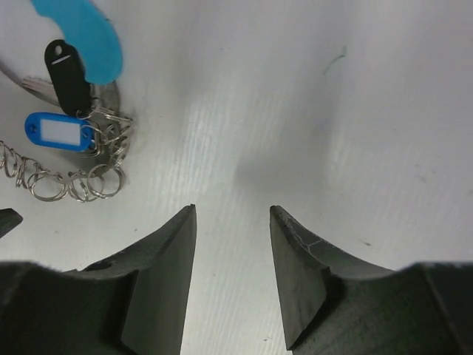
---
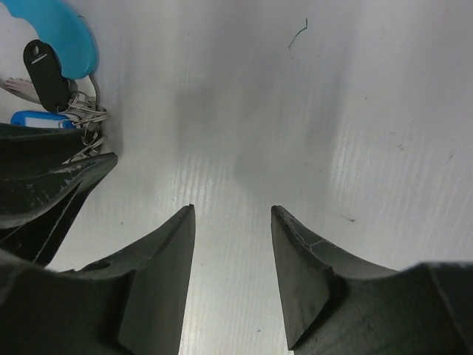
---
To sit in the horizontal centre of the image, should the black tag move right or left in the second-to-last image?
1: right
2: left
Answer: 1: right
